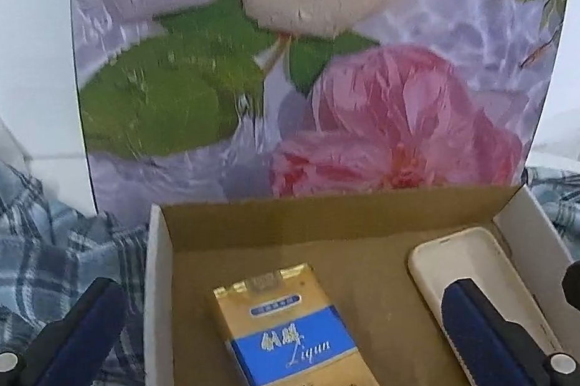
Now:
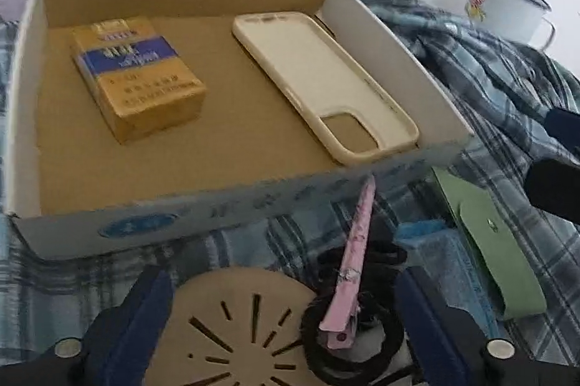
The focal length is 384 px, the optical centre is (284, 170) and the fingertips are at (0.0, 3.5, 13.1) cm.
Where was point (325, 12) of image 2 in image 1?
[503, 220]
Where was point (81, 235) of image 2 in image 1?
out of view
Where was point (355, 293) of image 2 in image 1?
out of view
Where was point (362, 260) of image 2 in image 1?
out of view
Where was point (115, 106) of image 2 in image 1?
out of view
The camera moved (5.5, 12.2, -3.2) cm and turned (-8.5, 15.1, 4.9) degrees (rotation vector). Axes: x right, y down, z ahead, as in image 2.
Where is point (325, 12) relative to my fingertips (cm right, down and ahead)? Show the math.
Match in image 1: (503, 220)
Lens distortion: too large to triangulate
Depth by eye ≈ 31.1 cm
Right of the camera ≈ 3.5 cm
Down from the camera ≈ -13.6 cm
Offset = (right, down, depth) - fingertips = (3.5, -13.6, 31.1) - (0.0, 3.5, 13.1) = (3.5, -17.1, 18.0) cm
Between the fingers? no
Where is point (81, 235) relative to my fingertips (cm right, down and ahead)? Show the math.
Match in image 1: out of view, so can't triangulate
Depth by eye ≈ 12.8 cm
Right of the camera ≈ -7.6 cm
Down from the camera ≈ 2.5 cm
Offset = (right, down, depth) - fingertips = (-7.6, 2.5, 12.8) - (0.0, 3.5, 13.1) = (-7.6, -1.0, -0.3) cm
Between the fingers? no
